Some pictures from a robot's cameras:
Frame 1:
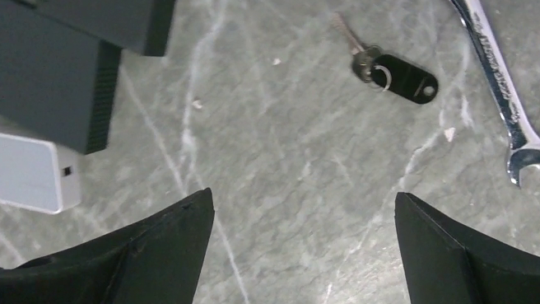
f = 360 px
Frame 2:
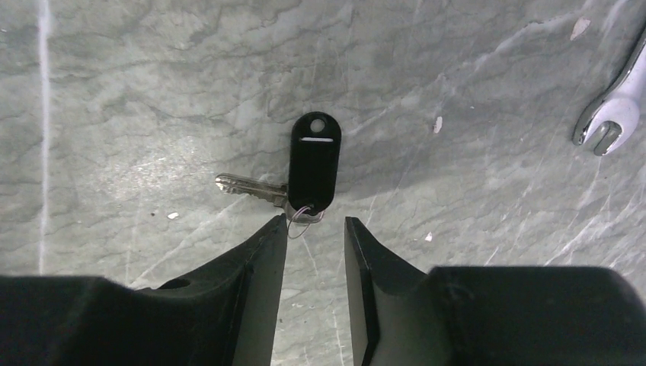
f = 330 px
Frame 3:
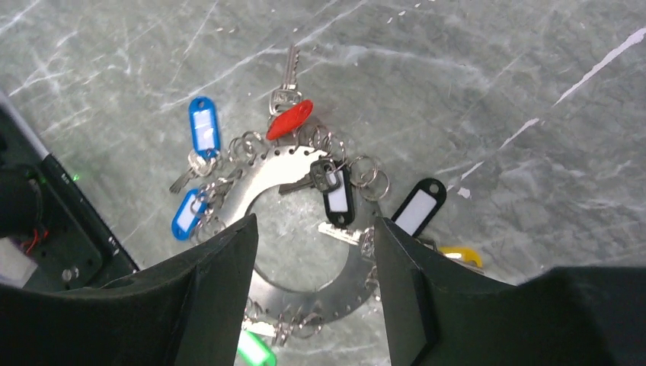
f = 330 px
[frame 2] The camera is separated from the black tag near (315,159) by 14.7 centimetres.
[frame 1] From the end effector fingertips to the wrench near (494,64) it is 15.9 centimetres.
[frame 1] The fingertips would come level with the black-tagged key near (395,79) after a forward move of 11.4 centimetres.
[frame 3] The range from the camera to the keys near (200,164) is 27.0 centimetres.
